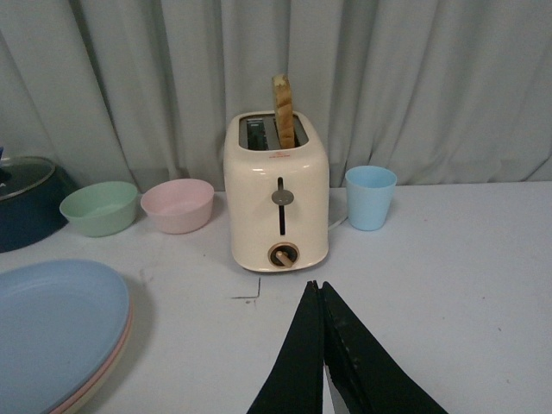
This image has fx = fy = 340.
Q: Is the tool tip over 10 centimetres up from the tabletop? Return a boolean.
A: True
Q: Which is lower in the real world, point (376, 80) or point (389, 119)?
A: Point (389, 119)
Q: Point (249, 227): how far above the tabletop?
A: 8.4 centimetres
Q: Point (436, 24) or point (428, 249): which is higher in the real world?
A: Point (436, 24)
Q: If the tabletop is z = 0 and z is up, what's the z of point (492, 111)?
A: 15.0 centimetres
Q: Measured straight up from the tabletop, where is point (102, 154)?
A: 9.7 centimetres
